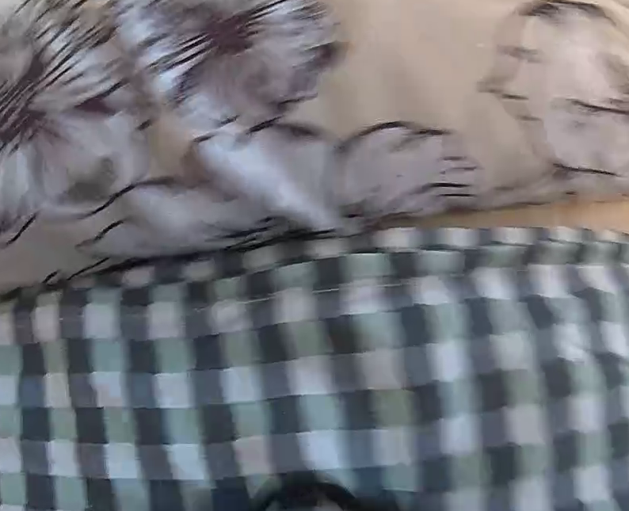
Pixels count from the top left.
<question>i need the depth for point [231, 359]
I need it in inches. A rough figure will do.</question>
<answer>It's roughly 4 inches from the lens.</answer>
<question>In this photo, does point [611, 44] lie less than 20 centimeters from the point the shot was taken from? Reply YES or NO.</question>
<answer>YES</answer>
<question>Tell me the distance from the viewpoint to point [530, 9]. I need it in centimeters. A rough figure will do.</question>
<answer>That's 9 centimeters.</answer>
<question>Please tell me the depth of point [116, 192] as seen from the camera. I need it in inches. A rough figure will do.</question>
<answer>The camera is 4 inches from point [116, 192].</answer>
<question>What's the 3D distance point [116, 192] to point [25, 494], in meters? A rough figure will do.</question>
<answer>Somewhere around 0.07 meters.</answer>
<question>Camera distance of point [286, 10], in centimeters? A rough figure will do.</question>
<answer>About 9 centimeters.</answer>
